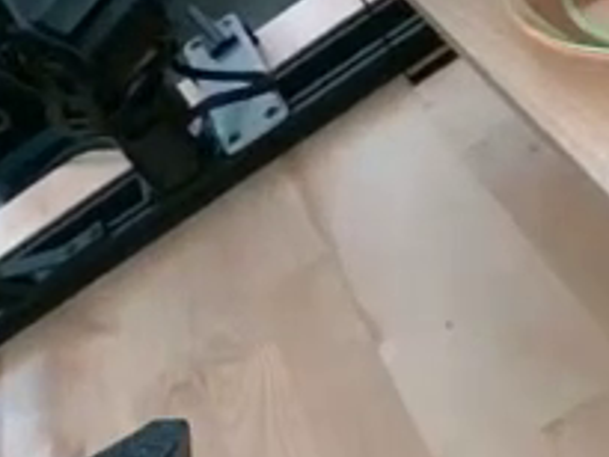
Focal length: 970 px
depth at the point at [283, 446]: 18 inches
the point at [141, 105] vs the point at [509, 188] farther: the point at [141, 105]
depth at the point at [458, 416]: 17 inches
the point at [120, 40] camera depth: 23 inches
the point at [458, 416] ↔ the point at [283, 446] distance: 4 inches
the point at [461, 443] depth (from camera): 16 inches
